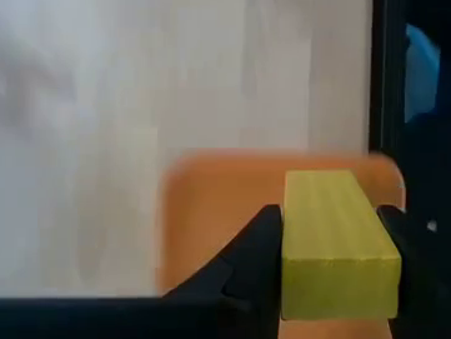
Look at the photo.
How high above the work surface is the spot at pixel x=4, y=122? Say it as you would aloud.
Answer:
Zero centimetres.
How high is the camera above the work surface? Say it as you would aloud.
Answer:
Twenty-four centimetres.
